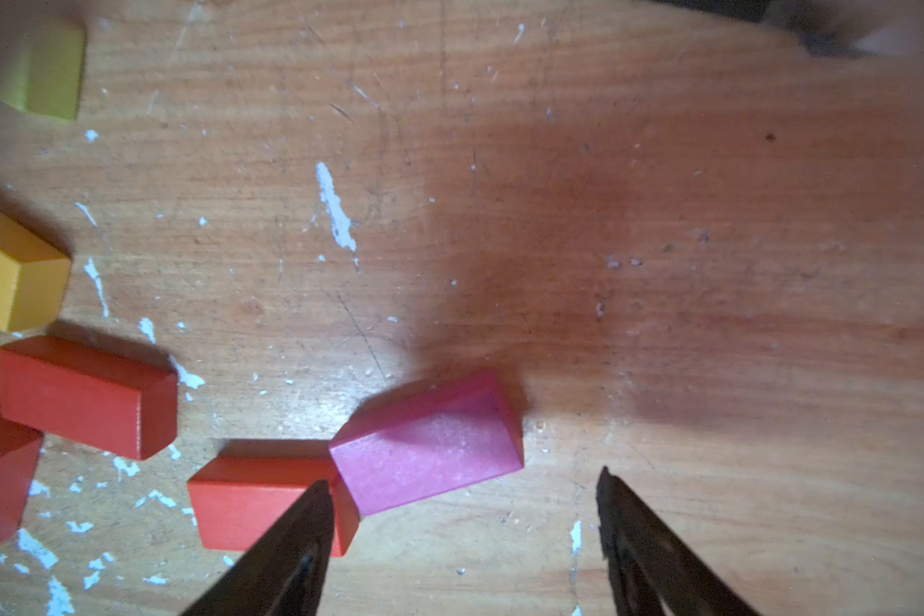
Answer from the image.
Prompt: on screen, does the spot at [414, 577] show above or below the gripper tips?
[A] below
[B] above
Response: [A] below

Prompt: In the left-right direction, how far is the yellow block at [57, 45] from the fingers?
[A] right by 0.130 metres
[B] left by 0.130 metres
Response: [B] left by 0.130 metres

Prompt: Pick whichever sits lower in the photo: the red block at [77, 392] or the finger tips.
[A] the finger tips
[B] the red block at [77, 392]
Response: [A] the finger tips

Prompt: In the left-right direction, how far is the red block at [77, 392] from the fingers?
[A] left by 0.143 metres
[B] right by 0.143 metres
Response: [A] left by 0.143 metres

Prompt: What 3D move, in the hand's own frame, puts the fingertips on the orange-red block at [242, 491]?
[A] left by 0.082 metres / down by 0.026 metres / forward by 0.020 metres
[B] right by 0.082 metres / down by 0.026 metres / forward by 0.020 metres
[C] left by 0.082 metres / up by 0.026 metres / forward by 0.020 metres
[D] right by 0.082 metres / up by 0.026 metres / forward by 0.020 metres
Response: [A] left by 0.082 metres / down by 0.026 metres / forward by 0.020 metres

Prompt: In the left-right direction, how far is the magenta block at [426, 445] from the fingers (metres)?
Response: left by 0.014 metres

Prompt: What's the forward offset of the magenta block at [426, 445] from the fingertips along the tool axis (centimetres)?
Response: 1.8 centimetres

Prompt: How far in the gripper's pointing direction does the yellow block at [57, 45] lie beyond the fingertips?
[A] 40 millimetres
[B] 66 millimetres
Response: [B] 66 millimetres

